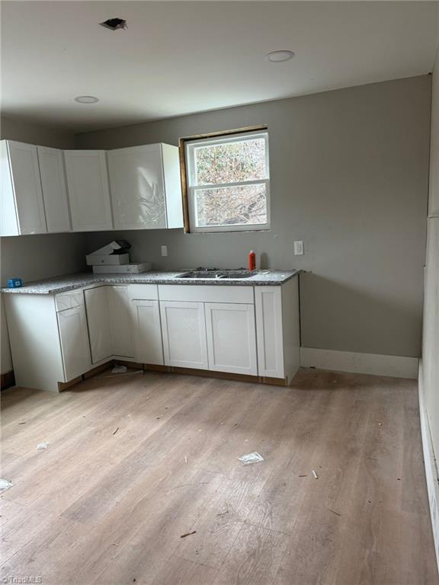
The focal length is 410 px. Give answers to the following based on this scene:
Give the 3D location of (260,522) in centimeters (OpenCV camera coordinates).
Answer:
(19, 107, 191)

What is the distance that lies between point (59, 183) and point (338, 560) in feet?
12.0

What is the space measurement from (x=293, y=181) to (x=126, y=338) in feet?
6.96

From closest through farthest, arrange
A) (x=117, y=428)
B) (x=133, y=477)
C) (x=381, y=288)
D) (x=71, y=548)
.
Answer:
(x=71, y=548), (x=133, y=477), (x=117, y=428), (x=381, y=288)

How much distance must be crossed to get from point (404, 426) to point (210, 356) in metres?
1.61

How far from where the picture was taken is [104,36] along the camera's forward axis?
6.97 feet

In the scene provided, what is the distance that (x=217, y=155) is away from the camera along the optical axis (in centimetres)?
396

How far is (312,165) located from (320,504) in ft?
8.53

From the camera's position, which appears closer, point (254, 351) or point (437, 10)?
point (437, 10)

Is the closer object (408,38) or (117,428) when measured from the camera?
(408,38)

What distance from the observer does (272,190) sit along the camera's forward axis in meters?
3.69

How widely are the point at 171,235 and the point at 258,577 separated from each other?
3160 millimetres

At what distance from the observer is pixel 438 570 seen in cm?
160

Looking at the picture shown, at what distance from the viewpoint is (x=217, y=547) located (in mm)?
1783

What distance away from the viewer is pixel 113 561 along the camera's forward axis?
1.74m

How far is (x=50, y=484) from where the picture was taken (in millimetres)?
2299

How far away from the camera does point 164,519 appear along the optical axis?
6.47 feet

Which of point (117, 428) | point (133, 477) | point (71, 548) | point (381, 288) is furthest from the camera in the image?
point (381, 288)

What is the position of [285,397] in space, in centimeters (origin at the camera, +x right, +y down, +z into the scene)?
(51, 82, 320)

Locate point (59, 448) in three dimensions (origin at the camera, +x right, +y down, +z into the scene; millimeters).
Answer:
(-1041, 1011, 2674)

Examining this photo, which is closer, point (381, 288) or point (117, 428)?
point (117, 428)

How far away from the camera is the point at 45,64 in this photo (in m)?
2.46

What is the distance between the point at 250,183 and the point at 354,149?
96 centimetres
